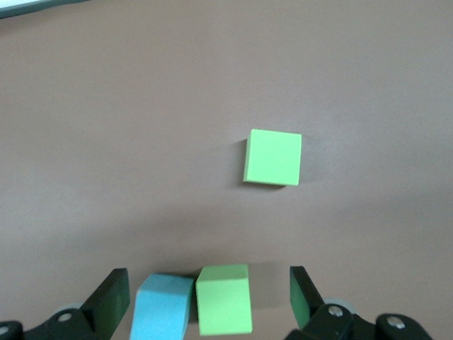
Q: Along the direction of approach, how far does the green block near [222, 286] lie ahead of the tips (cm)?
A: 13.8 cm.
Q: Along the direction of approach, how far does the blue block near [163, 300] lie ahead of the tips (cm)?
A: 13.8 cm.
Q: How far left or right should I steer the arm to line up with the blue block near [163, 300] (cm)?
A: 6.3 cm left.
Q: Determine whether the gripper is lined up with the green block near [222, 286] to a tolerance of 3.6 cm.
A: No.
